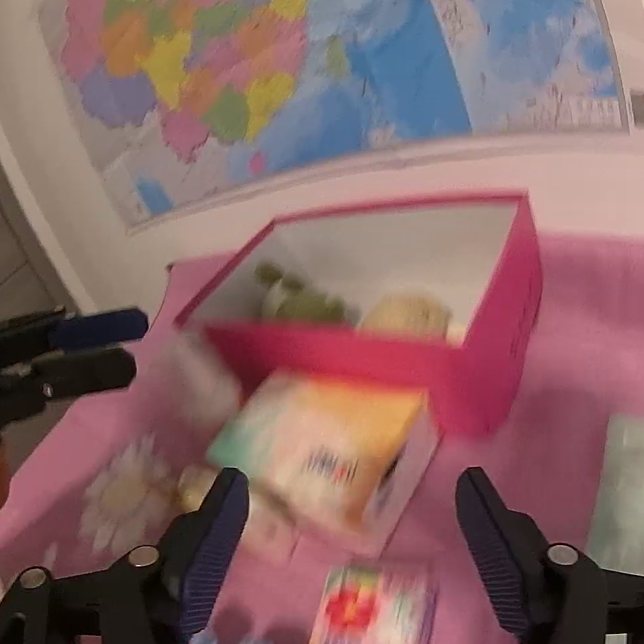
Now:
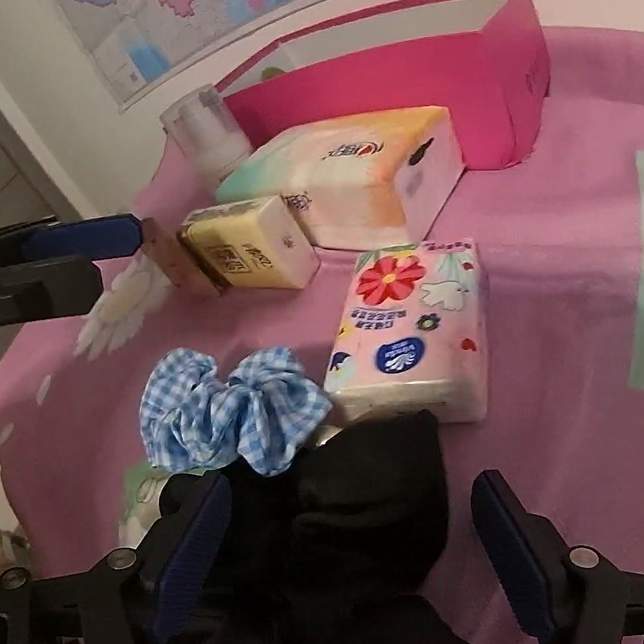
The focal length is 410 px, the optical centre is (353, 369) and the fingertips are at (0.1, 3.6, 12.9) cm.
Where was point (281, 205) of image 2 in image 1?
[265, 502]
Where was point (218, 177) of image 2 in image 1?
[209, 431]
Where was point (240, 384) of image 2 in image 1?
out of view
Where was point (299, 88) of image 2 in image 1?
[289, 342]
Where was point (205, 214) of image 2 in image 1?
[198, 479]
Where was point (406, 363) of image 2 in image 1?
out of view
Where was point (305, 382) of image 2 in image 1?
out of view
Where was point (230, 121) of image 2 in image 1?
[221, 367]
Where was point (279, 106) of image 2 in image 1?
[269, 348]
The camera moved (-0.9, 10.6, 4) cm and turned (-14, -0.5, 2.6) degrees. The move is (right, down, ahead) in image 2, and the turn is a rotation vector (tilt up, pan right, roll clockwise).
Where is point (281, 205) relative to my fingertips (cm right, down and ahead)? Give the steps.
In image 1: (265, 502)
Lens distortion: too large to triangulate
Depth ≈ 19.4 cm
Right of the camera ≈ -3.7 cm
Down from the camera ≈ -8.4 cm
From the fingertips = (right, down, depth) - fingertips = (-3.7, -8.4, 19.4) - (0.1, 3.6, 12.9) = (-3.8, -12.0, 6.5) cm
Between the fingers? no
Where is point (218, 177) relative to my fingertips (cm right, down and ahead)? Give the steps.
In image 1: (209, 431)
Lens distortion: too large to triangulate
Depth ≈ 24.3 cm
Right of the camera ≈ -9.1 cm
Down from the camera ≈ -13.0 cm
From the fingertips = (right, down, depth) - fingertips = (-9.1, -13.0, 24.3) - (0.1, 3.6, 12.9) = (-9.2, -16.6, 11.4) cm
Between the fingers? no
